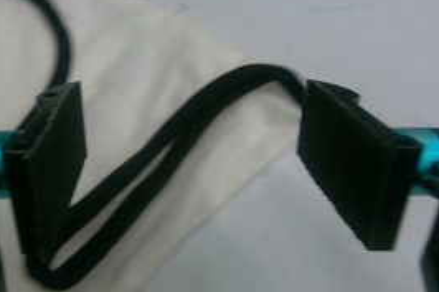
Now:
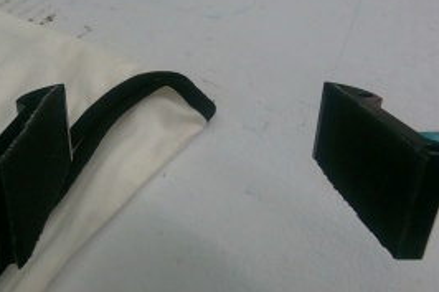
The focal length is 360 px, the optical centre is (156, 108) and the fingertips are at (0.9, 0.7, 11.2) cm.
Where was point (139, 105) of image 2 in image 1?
[245, 97]
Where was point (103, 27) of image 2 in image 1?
[199, 6]
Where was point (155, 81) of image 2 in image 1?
[265, 75]
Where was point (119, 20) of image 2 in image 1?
[217, 2]
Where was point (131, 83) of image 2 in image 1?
[240, 73]
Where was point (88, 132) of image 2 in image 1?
[193, 120]
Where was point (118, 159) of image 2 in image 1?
[223, 151]
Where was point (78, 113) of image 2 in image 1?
[183, 98]
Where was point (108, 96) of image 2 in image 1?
[216, 83]
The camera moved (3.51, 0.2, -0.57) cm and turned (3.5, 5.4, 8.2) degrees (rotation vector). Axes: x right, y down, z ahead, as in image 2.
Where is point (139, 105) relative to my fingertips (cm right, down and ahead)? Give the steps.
Same point in image 1: (245, 97)
Lens distortion: small
Corrected for the turn = (245, 97) rotated by (-3.5, -5.4, -8.2) degrees = (209, 109)
Disparity in x = 209 - 139 = 70 px
Pixels from centre = 209 - 156 = 53 px
Depth = (focal length * move right - pixels from centre * move ahead) / disparity = (360 * 3.51 - 53 * (-0.57)) / 70 = (1263.6 - (-30.21)) / 70 = 1293.81 / 70 = 18.5 cm
Right of the camera = (x - centre x) * depth / focal length = (139 - 156) * 18.5 / 360 = -0.9 cm
Down from the camera = (y - centre y) * depth / focal length = (105 - 108) * 18.5 / 360 = -0.2 cm
Offset = (right, down, depth) - fingertips = (-0.9, -0.2, 18.5) - (0.9, 0.7, 11.2) = (-1.8, -0.9, 7.3) cm
Between the fingers? no
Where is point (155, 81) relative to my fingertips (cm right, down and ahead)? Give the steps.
Same point in image 1: (265, 75)
Lens distortion: small
Corrected for the turn = (265, 75) rotated by (-3.5, -5.4, -8.2) degrees = (224, 85)
Disparity in x = 224 - 155 = 69 px
Pixels from centre = 224 - 156 = 68 px
Depth = (focal length * move right - pixels from centre * move ahead) / disparity = (360 * 3.51 - 68 * (-0.57)) / 69 = (1263.6 - (-38.76)) / 69 = 1302.36 / 69 = 18.9 cm
Right of the camera = (x - centre x) * depth / focal length = (155 - 156) * 18.9 / 360 = -0.1 cm
Down from the camera = (y - centre y) * depth / focal length = (81 - 108) * 18.9 / 360 = -1.4 cm
Offset = (right, down, depth) - fingertips = (-0.1, -1.4, 18.9) - (0.9, 0.7, 11.2) = (-1.0, -2.1, 7.7) cm
Between the fingers? no
